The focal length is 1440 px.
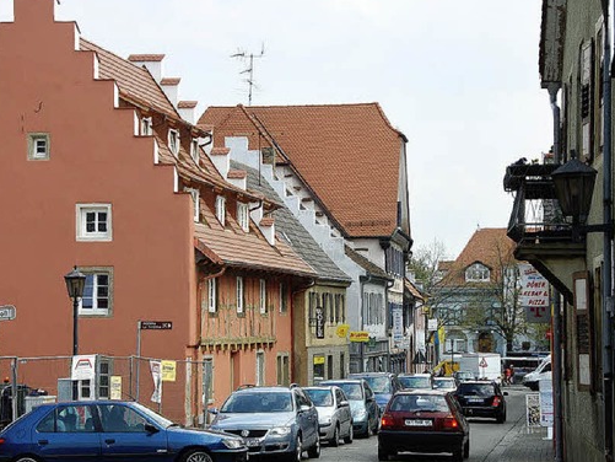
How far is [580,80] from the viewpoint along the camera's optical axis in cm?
1833

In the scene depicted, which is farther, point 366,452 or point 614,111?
point 366,452

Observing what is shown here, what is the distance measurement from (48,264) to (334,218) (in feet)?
109

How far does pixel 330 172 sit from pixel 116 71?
34.0 metres

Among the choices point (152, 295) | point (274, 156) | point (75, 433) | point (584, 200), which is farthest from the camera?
point (274, 156)

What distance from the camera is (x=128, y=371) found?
38.8m

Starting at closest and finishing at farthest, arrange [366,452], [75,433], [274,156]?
[75,433], [366,452], [274,156]

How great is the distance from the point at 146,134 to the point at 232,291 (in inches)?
235

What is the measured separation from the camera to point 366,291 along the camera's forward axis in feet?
230

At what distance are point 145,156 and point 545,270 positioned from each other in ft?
77.8

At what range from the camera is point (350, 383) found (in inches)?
1693

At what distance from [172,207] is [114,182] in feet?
5.97

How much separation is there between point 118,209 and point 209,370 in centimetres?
527

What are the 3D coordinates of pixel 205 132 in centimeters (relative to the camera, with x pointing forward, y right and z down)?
(4794, -339, -329)

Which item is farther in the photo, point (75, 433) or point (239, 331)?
point (239, 331)

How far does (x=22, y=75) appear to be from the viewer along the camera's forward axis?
4067cm

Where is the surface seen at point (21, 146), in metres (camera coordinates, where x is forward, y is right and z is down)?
(40.94, -8.13, -2.39)

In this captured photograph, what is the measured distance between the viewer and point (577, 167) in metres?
14.4

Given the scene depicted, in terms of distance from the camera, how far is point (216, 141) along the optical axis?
219 ft

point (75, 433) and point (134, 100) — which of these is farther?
point (134, 100)

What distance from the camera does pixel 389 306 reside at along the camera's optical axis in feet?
257

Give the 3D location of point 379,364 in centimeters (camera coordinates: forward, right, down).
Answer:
(7570, 381, 701)

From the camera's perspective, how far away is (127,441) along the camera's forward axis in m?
22.6
